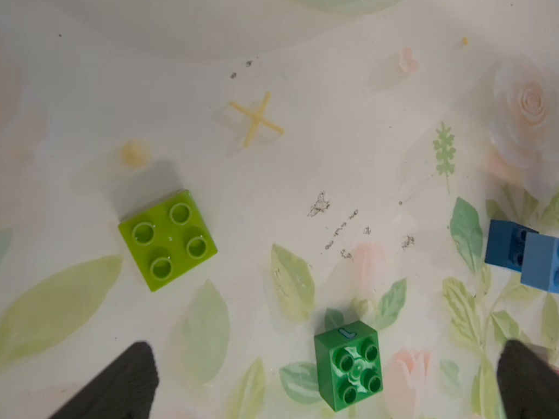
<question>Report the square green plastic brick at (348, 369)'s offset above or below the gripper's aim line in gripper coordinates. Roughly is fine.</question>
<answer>It's 10 cm down.</answer>
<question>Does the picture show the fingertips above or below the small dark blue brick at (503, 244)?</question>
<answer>The fingertips appear below the small dark blue brick at (503, 244) in the picture.</answer>
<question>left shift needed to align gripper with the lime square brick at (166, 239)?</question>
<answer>Yes.</answer>
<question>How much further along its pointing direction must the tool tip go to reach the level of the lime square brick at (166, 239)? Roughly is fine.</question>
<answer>Close to 7 cm.</answer>
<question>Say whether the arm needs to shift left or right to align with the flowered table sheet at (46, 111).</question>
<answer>That's left.</answer>
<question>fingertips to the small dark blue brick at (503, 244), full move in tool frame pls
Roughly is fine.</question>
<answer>You'd move 13 cm right, 9 cm down and 15 cm forward.</answer>
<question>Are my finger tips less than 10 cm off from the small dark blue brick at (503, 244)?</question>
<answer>No.</answer>
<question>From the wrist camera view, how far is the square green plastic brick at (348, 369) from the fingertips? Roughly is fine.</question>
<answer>About 12 cm.</answer>
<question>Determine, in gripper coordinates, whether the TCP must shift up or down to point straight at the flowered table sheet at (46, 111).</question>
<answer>In the end effector's frame, pointing straight at the flowered table sheet at (46, 111) requires the gripper to move up.</answer>
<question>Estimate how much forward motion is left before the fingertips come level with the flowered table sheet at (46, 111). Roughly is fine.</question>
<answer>9 cm.</answer>
